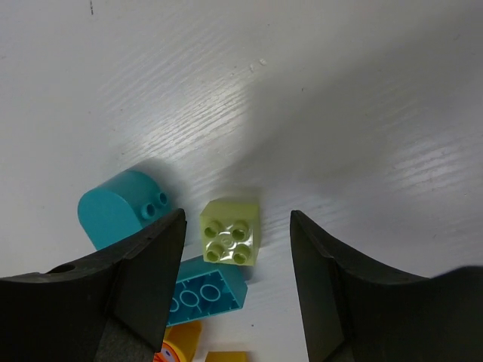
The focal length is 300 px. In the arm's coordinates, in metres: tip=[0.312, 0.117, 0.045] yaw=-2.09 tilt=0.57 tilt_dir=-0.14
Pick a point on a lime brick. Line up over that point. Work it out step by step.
Lime brick: at (231, 230)
Where the gripper would land: (250, 194)
Offset right in the image ≈ -0.006 m
Offset up in the image ≈ -0.014 m
Image right, in the arm's axes = (cos(yaw), sin(yaw)) = (cos(-2.09), sin(-2.09)) = (-0.496, -0.868)
Image up, in the arm's axes = (-sin(yaw), cos(yaw)) = (0.868, -0.496)
Move = offset right × image right + offset up × image up = -0.006 × (-0.496, -0.868) + (-0.014) × (0.868, -0.496) = (-0.009, 0.012) m
Target = tip + move = (0.312, 0.117) + (-0.009, 0.012) = (0.303, 0.129) m
Distance to move = √((-0.009)² + 0.012²) = 0.015 m
Lined up to begin with (within 0.02 m)? 0.015 < 0.02, so yes
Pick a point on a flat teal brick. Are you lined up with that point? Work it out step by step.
Flat teal brick: at (207, 290)
Where the gripper would land: (250, 194)
Offset right in the image ≈ -0.023 m
Offset up in the image ≈ -0.060 m
Image right, in the arm's axes = (cos(yaw), sin(yaw)) = (cos(-2.09), sin(-2.09)) = (-0.496, -0.868)
Image up, in the arm's axes = (-sin(yaw), cos(yaw)) = (0.868, -0.496)
Move = offset right × image right + offset up × image up = -0.023 × (-0.496, -0.868) + (-0.060) × (0.868, -0.496) = (-0.041, 0.050) m
Target = tip + move = (0.312, 0.117) + (-0.041, 0.050) = (0.271, 0.167) m
Distance to move = √((-0.041)² + 0.050²) = 0.065 m
Lined up (within 0.02 m)? 0.065 ≥ 0.02, so no
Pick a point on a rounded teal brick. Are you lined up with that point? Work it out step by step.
Rounded teal brick: at (121, 215)
Where the gripper would land: (250, 194)
Offset right in the image ≈ -0.064 m
Offset up in the image ≈ -0.005 m
Image right, in the arm's axes = (cos(yaw), sin(yaw)) = (cos(-2.09), sin(-2.09)) = (-0.496, -0.868)
Image up, in the arm's axes = (-sin(yaw), cos(yaw)) = (0.868, -0.496)
Move = offset right × image right + offset up × image up = -0.064 × (-0.496, -0.868) + (-0.005) × (0.868, -0.496) = (0.027, 0.058) m
Target = tip + move = (0.312, 0.117) + (0.027, 0.058) = (0.339, 0.175) m
Distance to move = √(0.027² + 0.058²) = 0.064 m
Lined up (within 0.02 m)? 0.064 ≥ 0.02, so no
